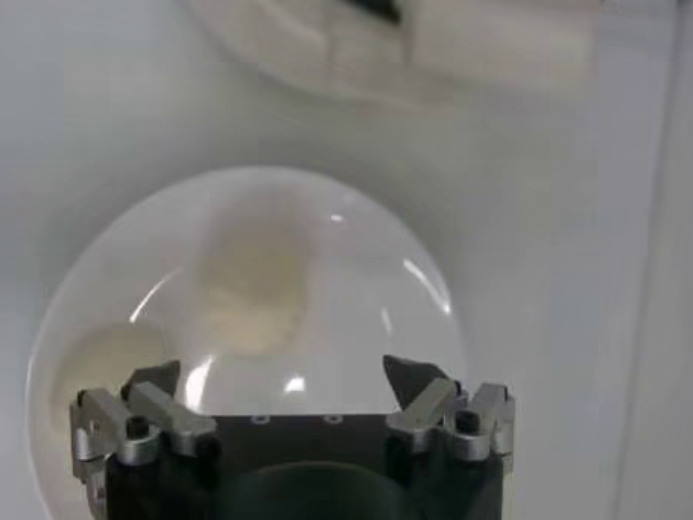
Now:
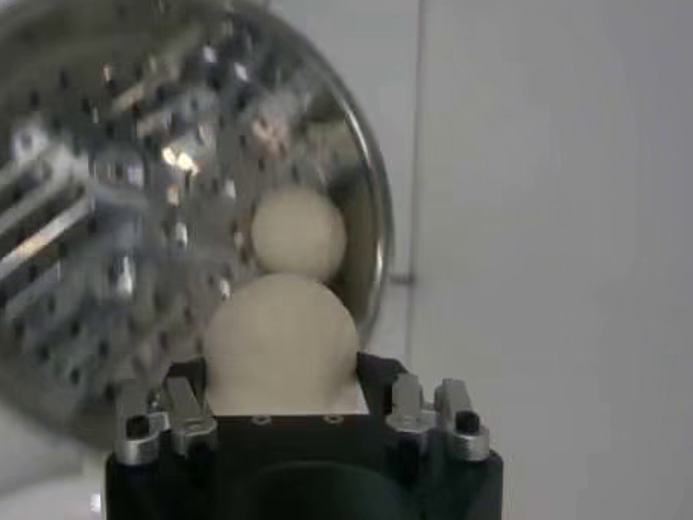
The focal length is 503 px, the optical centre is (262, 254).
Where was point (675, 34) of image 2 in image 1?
out of view
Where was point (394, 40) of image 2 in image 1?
out of view
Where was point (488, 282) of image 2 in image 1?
out of view
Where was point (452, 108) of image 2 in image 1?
out of view
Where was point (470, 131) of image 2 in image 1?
out of view
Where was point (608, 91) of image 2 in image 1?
out of view
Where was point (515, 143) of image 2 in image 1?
out of view
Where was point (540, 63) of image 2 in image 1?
out of view
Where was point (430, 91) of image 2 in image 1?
out of view
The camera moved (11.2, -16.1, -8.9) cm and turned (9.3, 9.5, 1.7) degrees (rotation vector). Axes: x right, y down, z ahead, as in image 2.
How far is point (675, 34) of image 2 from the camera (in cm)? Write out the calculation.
In image 1: out of view, so can't triangulate
Depth by eye ≈ 44.9 cm
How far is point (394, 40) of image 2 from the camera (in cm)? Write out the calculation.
In image 1: out of view, so can't triangulate
Depth by eye ≈ 67.2 cm
